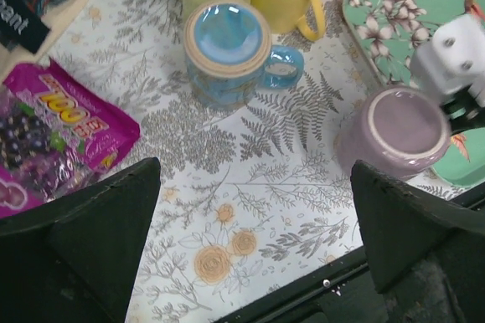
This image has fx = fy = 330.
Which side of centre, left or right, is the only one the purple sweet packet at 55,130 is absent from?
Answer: right
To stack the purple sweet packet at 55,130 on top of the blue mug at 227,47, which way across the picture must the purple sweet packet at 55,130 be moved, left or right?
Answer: right
